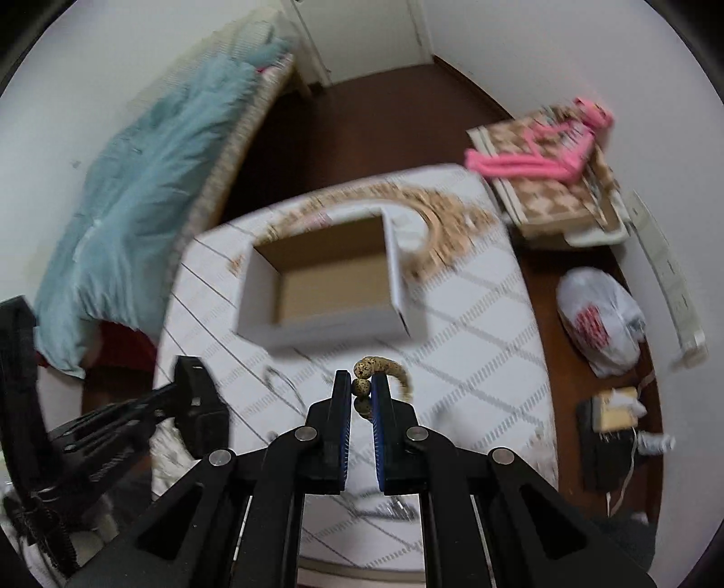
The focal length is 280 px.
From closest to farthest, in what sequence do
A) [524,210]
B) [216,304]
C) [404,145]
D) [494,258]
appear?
1. [494,258]
2. [216,304]
3. [524,210]
4. [404,145]

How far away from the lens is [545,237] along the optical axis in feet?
1.92

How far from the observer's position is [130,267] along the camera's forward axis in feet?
1.26

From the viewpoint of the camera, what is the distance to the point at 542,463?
7.82 inches

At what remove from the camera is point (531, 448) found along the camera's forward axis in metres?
0.21

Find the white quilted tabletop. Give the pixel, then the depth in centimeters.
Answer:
(475, 362), 26.5 centimeters

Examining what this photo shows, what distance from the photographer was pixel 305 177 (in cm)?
120.5

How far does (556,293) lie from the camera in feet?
2.19

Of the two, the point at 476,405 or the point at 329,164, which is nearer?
the point at 476,405

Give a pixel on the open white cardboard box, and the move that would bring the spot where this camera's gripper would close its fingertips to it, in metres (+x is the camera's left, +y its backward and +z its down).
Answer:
(326,276), offset (0.045, -0.229, -0.077)

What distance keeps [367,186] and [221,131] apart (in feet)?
2.02

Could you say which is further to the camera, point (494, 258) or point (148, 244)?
point (148, 244)

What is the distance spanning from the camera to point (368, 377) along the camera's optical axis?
12.6cm

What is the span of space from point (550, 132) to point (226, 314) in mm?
951

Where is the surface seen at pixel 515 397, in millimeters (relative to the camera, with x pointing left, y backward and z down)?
(-154, -237, 90)

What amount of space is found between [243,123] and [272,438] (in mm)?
1012

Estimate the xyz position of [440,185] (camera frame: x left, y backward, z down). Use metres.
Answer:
(-0.118, -0.373, -0.180)

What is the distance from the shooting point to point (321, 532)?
0.23m

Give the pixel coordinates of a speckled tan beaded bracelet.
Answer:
[362,386]

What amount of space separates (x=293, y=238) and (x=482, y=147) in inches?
28.55
